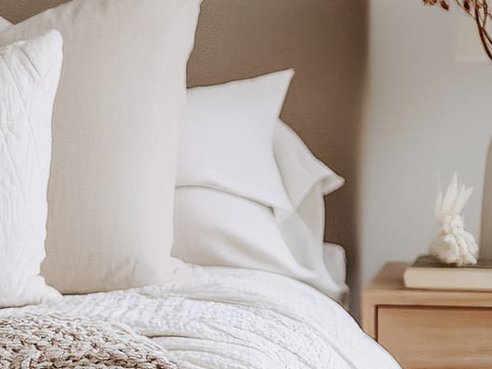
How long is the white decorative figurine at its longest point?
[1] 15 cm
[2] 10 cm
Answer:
1
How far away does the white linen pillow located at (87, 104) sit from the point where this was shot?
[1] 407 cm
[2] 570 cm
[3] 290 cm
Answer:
3
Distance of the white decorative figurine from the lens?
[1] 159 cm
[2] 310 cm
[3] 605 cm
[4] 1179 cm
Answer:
2
